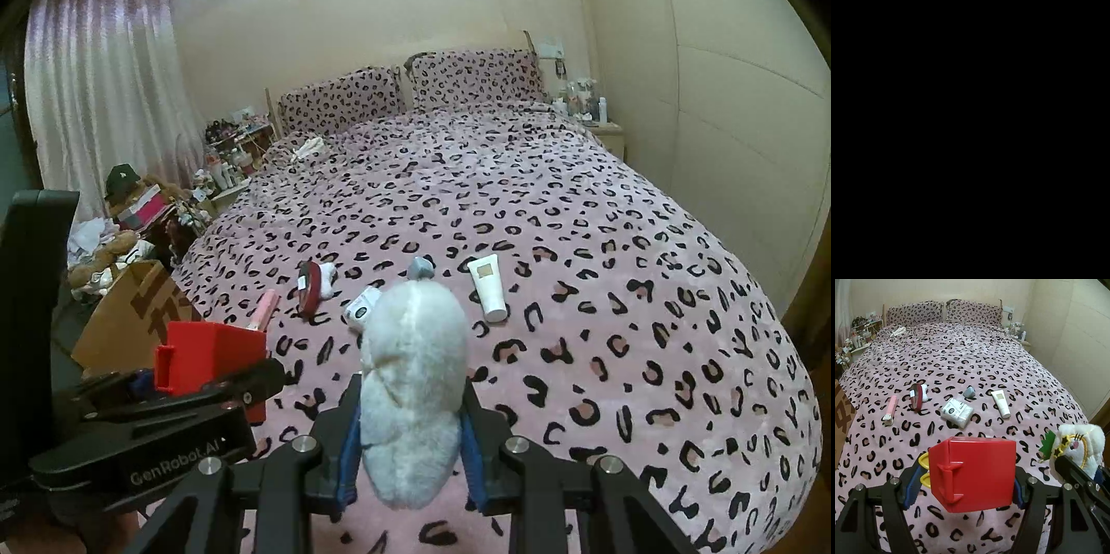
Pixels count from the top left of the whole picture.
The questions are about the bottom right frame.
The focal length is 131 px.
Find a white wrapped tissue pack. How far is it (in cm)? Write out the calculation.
Location: (957, 412)
Edge pixels: (943, 405), (970, 419)
Apparent size = √((970 - 943)² + (419 - 405)²) = 30 px
Real size ≈ 8.1 cm
Depth = focal length × real size / apparent size = 131 × 8.1 / 30 = 35.4 cm
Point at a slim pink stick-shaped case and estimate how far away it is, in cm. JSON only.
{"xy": [890, 410], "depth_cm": 36.2}
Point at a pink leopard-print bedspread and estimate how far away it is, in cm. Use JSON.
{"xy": [946, 357], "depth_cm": 61.6}
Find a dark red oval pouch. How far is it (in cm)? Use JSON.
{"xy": [916, 400], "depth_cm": 38.6}
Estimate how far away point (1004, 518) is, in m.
0.227
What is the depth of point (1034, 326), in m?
1.241
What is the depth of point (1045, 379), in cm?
57.8
